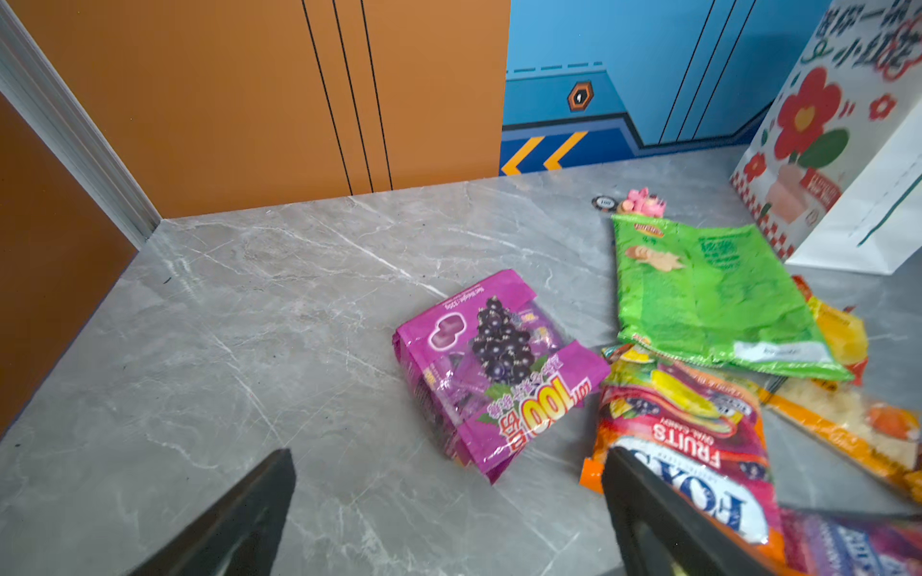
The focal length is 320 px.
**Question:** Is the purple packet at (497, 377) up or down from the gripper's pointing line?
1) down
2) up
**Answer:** 1)

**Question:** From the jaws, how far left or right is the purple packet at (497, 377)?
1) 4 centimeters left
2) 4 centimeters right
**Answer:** 2)

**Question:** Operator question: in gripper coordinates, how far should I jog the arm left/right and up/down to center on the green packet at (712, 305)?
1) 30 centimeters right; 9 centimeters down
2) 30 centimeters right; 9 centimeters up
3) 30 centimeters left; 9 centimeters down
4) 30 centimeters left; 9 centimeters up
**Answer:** 1)

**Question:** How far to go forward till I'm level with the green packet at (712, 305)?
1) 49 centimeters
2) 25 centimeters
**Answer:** 2)

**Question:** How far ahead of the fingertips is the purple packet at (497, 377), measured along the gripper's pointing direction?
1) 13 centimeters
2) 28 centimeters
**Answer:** 1)

